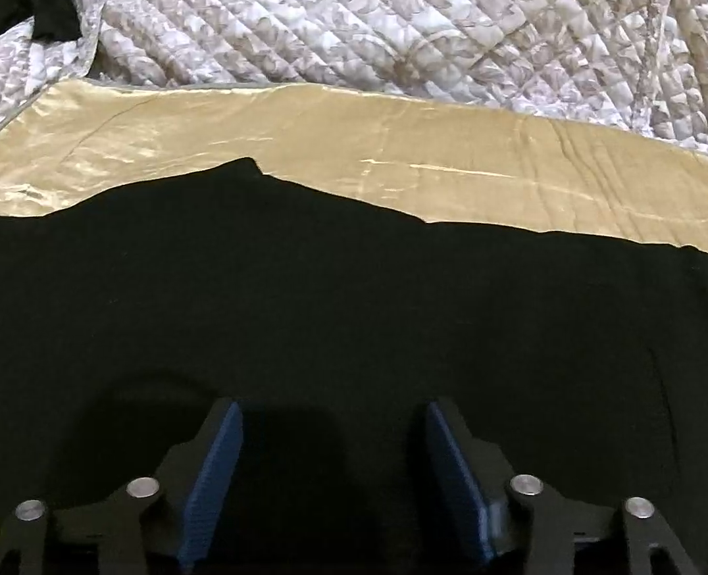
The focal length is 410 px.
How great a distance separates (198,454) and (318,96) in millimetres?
385

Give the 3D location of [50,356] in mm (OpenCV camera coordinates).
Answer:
(-132, 29, 138)

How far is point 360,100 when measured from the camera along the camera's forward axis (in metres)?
0.38

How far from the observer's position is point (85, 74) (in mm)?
441

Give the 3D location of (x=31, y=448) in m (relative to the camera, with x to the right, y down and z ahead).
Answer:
(-0.122, 0.060, 0.108)

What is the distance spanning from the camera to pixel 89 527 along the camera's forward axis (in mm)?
56

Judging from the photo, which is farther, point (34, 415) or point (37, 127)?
point (37, 127)

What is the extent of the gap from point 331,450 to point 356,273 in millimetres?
77

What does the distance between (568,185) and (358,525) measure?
254mm

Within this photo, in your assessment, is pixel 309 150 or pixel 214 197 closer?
pixel 214 197

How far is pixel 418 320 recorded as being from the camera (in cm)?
14.8

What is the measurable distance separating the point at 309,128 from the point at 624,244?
25.7cm

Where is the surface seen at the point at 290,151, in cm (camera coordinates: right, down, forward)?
(-4.7, -10.2, 28.9)

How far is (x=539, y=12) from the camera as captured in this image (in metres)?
0.33

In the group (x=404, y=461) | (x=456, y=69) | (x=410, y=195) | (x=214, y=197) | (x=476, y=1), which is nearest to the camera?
(x=404, y=461)

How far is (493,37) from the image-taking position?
1.190 feet

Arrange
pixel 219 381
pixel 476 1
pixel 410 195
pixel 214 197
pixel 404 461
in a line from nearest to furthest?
pixel 404 461 → pixel 219 381 → pixel 214 197 → pixel 410 195 → pixel 476 1

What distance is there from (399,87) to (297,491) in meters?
0.44

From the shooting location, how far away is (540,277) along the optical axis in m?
0.16

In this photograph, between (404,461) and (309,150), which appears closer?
(404,461)

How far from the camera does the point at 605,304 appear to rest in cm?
14.6

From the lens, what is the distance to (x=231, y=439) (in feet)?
0.34

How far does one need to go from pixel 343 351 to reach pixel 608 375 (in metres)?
0.10
